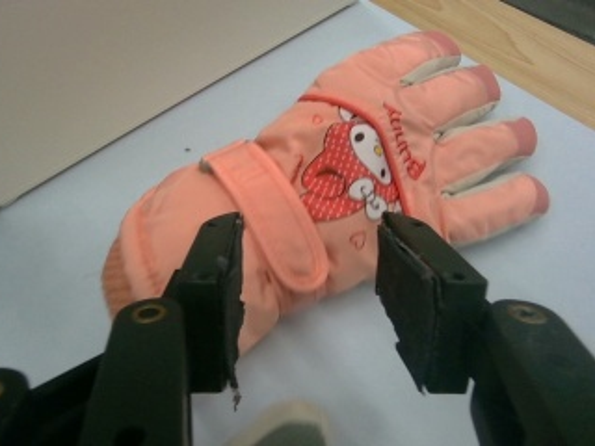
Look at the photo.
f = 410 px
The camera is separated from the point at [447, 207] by 0.175 meters.
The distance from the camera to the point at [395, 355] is 0.172 meters.
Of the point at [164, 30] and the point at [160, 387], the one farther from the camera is the point at [164, 30].
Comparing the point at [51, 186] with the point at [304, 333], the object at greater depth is the point at [51, 186].
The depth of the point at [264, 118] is 0.243 meters.
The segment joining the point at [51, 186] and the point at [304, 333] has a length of 0.163 meters.
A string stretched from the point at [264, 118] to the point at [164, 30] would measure 0.072 meters.
